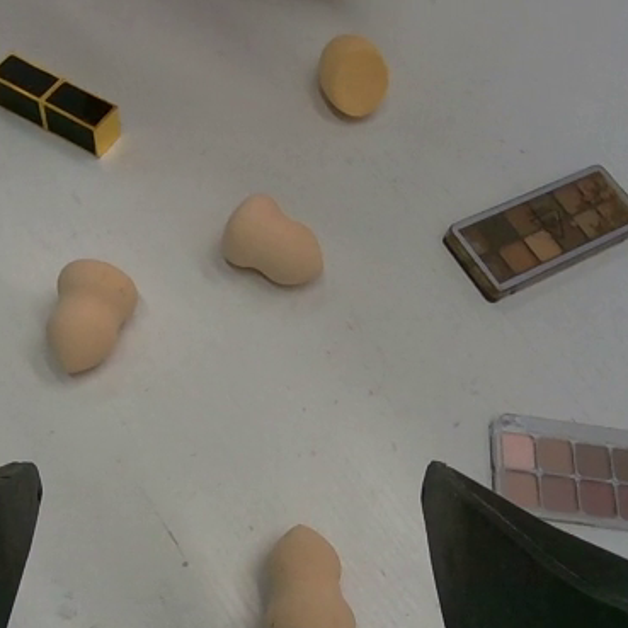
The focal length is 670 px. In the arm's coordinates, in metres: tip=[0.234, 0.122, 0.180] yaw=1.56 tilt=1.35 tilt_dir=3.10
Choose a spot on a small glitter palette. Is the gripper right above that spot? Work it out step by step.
Small glitter palette: pixel (572, 473)
Where the gripper would land: (184, 607)
Gap right in the picture: about 0.196 m
Gap up in the picture: about 0.073 m
Picture right, in the arm's axes = (cos(yaw), sin(yaw)) = (cos(1.56), sin(1.56)) = (0.011, 1.000)
Picture up, in the arm's axes = (-sin(yaw), cos(yaw)) = (-1.000, 0.011)
Move = gap right * picture right + gap up * picture up = 0.196 * (0.011, 1.000) + 0.073 * (-1.000, 0.011) = (-0.071, 0.197) m
Goal = tip + move = (0.234, 0.122) + (-0.071, 0.197) = (0.163, 0.319) m
Length of the move = sqrt((-0.071)^2 + 0.197^2) = 0.209 m
Lined up (within 0.02 m)? 0.209 >= 0.02, so no
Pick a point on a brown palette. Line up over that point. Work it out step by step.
Brown palette: pixel (542, 232)
Where the gripper would land: (184, 607)
Gap right in the picture: about 0.203 m
Gap up in the picture: about 0.227 m
Picture right, in the arm's axes = (cos(yaw), sin(yaw)) = (cos(1.56), sin(1.56)) = (0.011, 1.000)
Picture up, in the arm's axes = (-sin(yaw), cos(yaw)) = (-1.000, 0.011)
Move = gap right * picture right + gap up * picture up = 0.203 * (0.011, 1.000) + 0.227 * (-1.000, 0.011) = (-0.225, 0.205) m
Goal = tip + move = (0.234, 0.122) + (-0.225, 0.205) = (0.009, 0.327) m
Length of the move = sqrt((-0.225)^2 + 0.205^2) = 0.304 m
Lined up before moving (within 0.02 m)? 0.304 >= 0.02, so no
